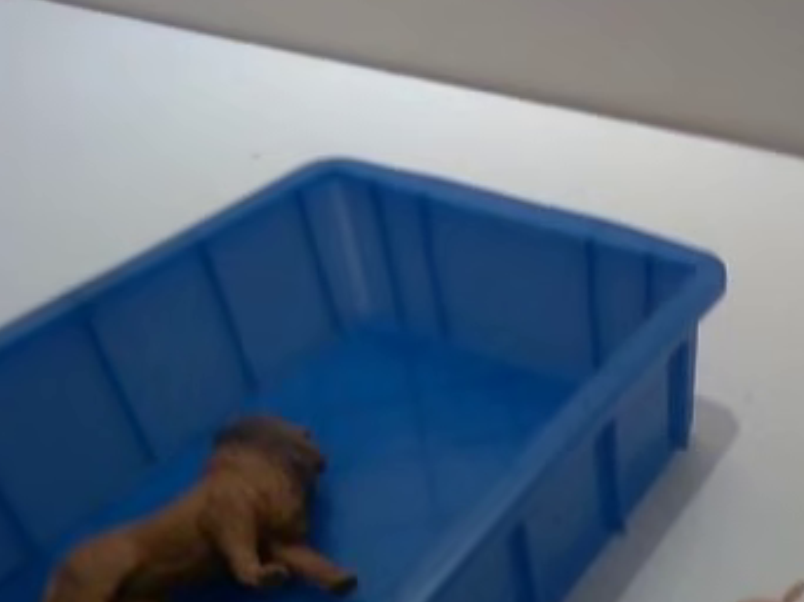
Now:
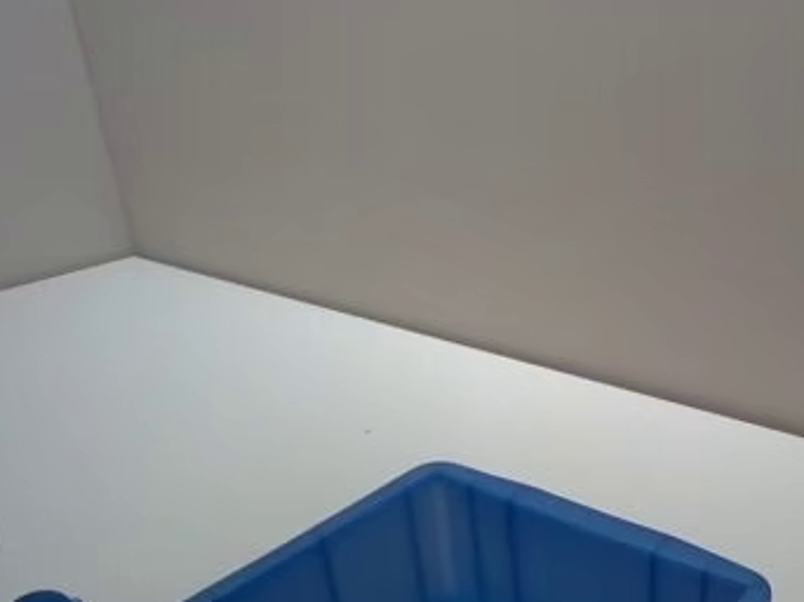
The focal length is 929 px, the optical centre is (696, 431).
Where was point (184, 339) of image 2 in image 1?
[29, 69]
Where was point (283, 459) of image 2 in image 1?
[162, 192]
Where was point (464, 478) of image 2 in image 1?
[363, 174]
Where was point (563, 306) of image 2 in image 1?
[471, 10]
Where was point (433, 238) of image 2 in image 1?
out of view
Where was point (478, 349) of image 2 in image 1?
[380, 71]
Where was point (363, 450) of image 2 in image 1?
[255, 179]
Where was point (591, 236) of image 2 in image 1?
out of view
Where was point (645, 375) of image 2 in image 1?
[571, 88]
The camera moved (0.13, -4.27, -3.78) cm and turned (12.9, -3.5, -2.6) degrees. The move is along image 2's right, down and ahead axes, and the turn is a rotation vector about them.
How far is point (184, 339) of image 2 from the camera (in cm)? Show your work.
Same point in image 1: (29, 69)
Lens distortion: too large to triangulate
Depth ≈ 70.5 cm
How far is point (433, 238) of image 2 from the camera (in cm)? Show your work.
Same point in image 1: out of view, so can't triangulate
Depth ≈ 69.3 cm
